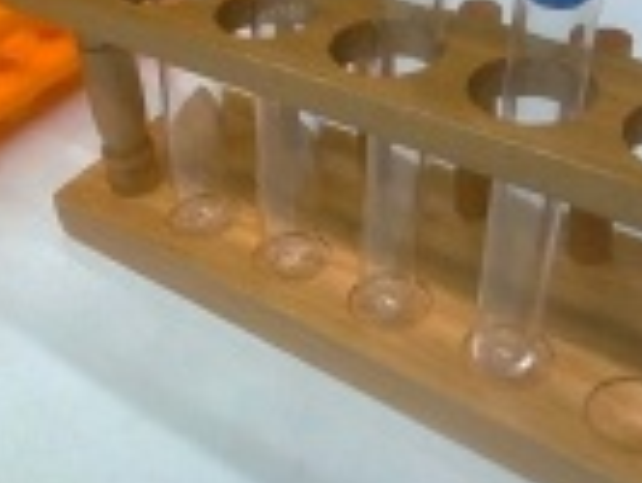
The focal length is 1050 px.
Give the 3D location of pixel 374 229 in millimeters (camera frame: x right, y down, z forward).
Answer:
(11, -3, 234)

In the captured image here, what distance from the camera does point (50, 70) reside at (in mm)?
337

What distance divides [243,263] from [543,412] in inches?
3.26

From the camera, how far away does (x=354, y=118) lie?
197 millimetres

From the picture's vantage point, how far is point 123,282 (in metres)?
0.28

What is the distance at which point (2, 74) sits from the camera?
334mm

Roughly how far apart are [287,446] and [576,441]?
0.06 meters

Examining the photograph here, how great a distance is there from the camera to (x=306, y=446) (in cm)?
24.1

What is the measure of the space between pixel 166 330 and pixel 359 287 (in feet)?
0.18

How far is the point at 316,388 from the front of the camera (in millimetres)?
253

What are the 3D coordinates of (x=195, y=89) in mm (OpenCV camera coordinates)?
(-30, -37, 249)

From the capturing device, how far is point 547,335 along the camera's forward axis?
0.23 metres

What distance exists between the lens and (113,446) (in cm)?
24.5

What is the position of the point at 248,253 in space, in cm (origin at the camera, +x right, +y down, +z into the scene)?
(-1.9, 0.3, 26.7)

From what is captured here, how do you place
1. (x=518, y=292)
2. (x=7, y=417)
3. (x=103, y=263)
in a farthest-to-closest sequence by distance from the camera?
(x=103, y=263)
(x=7, y=417)
(x=518, y=292)

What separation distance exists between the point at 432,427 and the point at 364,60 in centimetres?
8.3

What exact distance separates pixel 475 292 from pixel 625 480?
0.190 ft

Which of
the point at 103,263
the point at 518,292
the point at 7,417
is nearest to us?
the point at 518,292

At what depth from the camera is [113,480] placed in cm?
23.7

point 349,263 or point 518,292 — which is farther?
point 349,263

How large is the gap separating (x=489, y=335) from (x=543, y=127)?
6.1 cm

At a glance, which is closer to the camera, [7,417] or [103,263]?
[7,417]
